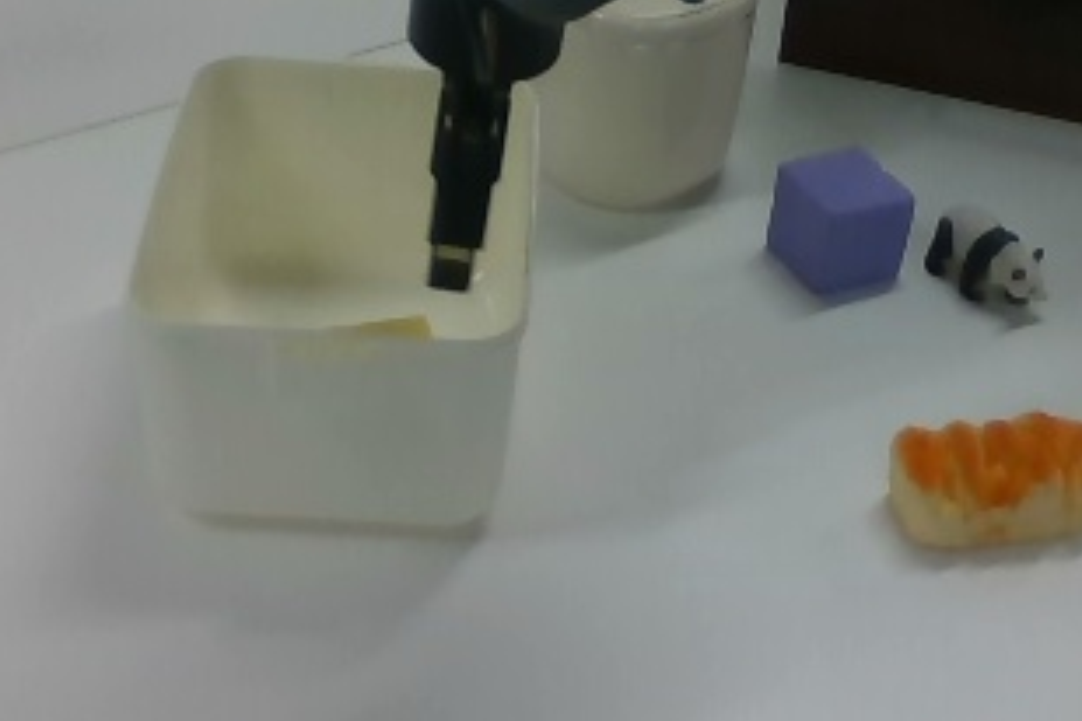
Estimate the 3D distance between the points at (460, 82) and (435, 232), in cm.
7.1
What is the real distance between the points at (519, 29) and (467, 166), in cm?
6.7
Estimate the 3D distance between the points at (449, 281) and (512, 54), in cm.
12.5
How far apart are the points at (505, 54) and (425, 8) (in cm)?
4.3
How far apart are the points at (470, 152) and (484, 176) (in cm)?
1.4
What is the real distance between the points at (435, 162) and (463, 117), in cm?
3.0
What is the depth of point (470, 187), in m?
0.98
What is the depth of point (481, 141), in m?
0.98
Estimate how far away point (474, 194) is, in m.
0.98
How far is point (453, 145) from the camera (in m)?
0.97
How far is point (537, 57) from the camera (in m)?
0.99
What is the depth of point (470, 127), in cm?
98.6
